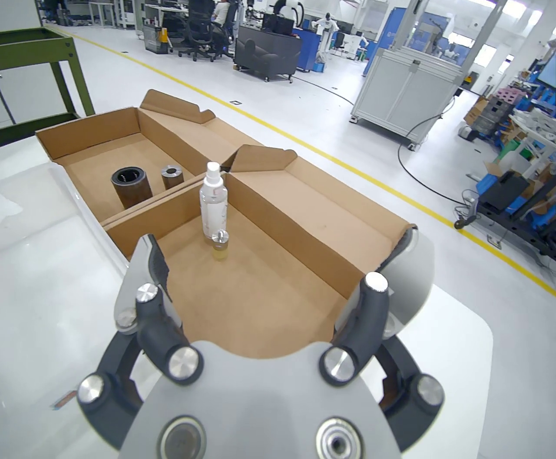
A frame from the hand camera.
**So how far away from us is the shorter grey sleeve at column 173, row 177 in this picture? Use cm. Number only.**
37.9

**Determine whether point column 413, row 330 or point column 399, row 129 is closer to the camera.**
point column 413, row 330

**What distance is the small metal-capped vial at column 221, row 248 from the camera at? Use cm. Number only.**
32.9

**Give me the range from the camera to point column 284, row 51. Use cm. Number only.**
316.2

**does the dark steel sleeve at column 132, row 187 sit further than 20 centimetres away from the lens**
Yes

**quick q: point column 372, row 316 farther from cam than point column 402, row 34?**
No

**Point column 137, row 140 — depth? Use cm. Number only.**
51.4

